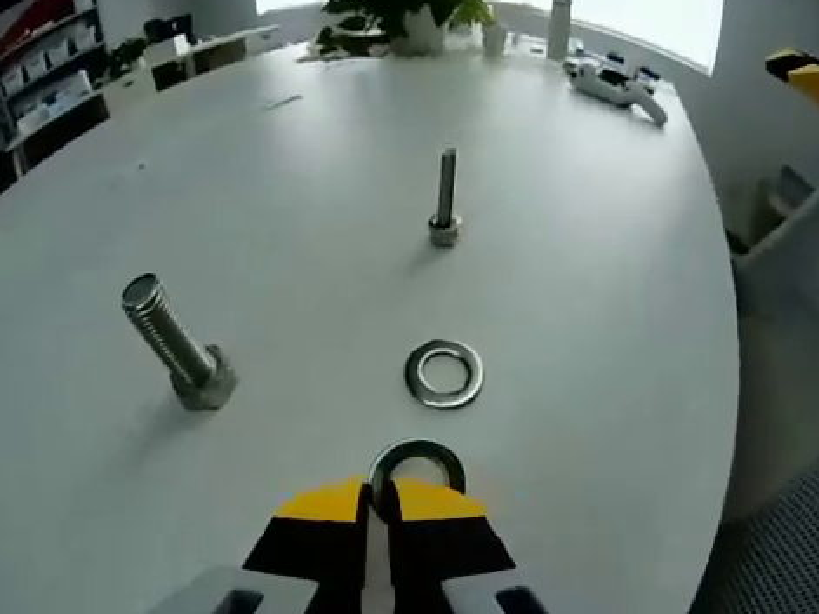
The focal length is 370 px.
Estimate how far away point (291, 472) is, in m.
0.139
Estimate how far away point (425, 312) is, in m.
0.189
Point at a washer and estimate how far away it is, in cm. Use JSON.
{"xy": [423, 390], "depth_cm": 15.8}
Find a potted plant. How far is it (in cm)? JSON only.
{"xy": [400, 23], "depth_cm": 57.1}
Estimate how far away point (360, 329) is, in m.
0.184
